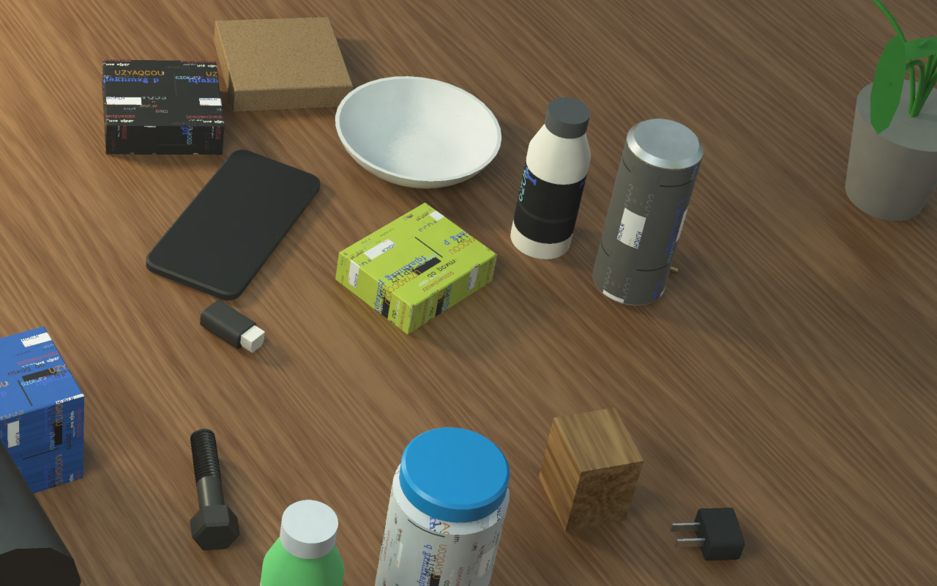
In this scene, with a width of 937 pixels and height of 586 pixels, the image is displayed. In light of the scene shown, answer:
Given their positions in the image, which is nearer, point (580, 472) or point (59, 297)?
point (580, 472)

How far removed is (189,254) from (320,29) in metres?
0.277

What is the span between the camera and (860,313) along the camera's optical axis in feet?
4.676

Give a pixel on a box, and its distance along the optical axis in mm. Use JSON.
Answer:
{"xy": [416, 267], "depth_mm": 1352}

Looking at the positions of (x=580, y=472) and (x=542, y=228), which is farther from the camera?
(x=542, y=228)

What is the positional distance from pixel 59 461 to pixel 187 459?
3.32 inches

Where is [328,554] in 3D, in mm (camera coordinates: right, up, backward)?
(-75, -140, -1046)

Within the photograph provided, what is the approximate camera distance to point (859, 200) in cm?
151.1

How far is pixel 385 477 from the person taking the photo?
1242 mm

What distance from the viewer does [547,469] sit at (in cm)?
124.4

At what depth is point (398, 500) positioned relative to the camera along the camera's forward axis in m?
1.079

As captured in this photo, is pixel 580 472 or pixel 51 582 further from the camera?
pixel 580 472

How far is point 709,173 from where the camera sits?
152.1 centimetres

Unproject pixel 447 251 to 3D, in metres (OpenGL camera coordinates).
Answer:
(-0.015, 0.029, -1.369)

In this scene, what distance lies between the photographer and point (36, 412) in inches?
45.02

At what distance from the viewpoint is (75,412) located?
1162 millimetres

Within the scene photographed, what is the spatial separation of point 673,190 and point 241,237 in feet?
1.002

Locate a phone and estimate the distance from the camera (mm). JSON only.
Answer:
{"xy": [233, 225], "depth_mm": 1385}
